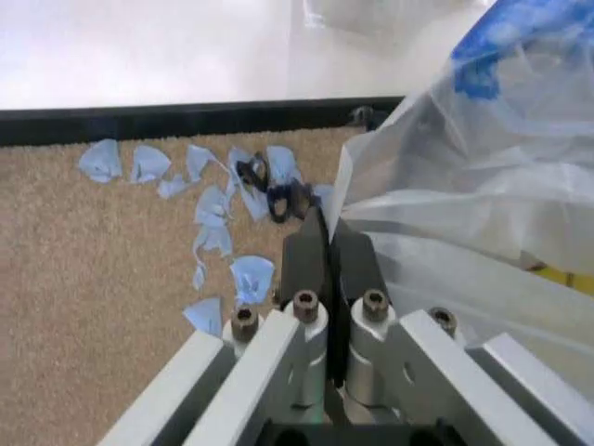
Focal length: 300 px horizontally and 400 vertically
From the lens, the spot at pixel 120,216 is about 43.5 cm away.
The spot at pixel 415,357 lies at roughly 7.3 cm from the camera.
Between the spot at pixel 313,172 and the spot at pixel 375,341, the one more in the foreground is the spot at pixel 375,341.
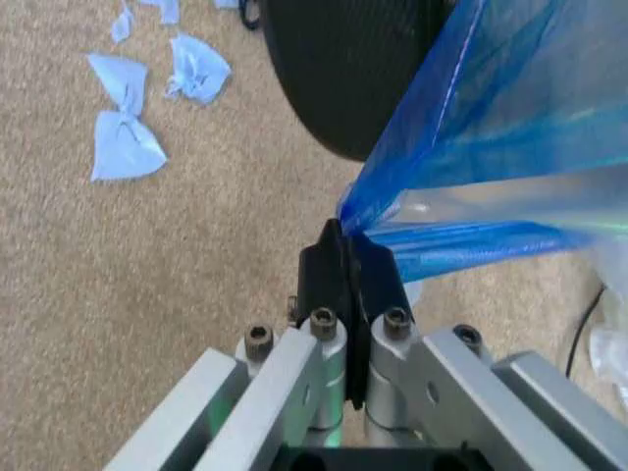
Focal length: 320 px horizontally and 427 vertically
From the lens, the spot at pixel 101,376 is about 25.5 cm away.
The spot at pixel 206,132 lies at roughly 33.6 cm from the camera.
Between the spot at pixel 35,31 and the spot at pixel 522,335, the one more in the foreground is the spot at pixel 35,31.
